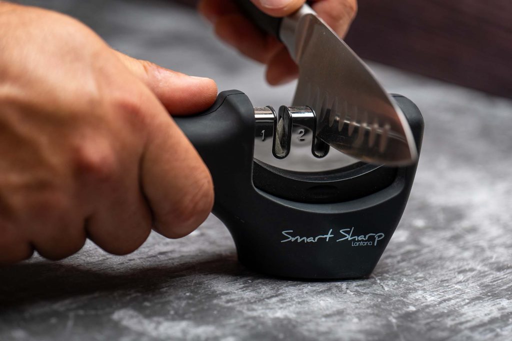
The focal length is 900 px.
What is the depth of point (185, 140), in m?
0.374
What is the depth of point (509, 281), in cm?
44.4
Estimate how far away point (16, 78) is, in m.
0.346
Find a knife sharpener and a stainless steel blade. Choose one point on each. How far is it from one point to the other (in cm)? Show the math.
Knife sharpener: pixel (298, 198), depth ≈ 41.7 cm
Stainless steel blade: pixel (344, 94), depth ≈ 39.4 cm
Offset in the image plane ≈ 5.0 cm
Depth offset = 41.7 − 39.4 = 2.3 cm
Total distance = √(offset in the image plane² + depth offset²) = √(5.0² + 2.3²) = 5.5 cm
